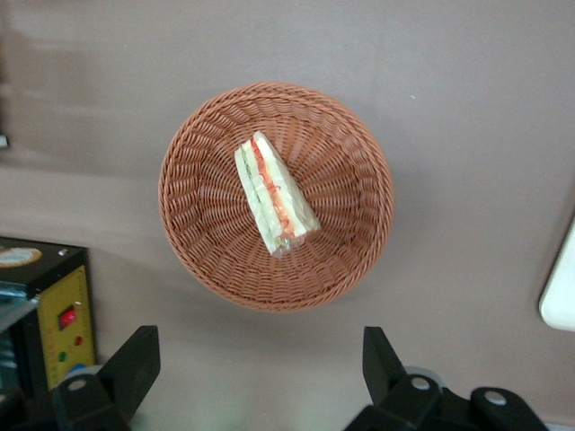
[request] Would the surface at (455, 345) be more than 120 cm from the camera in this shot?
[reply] no
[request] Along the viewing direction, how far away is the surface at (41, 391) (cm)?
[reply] About 46.4 cm from the camera.
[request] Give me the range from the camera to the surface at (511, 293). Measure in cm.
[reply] About 49.9 cm from the camera.
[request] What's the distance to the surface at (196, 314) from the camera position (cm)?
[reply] I'd estimate 55.5 cm.
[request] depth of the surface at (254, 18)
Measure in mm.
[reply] Roughly 416 mm.
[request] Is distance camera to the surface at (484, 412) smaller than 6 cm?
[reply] no
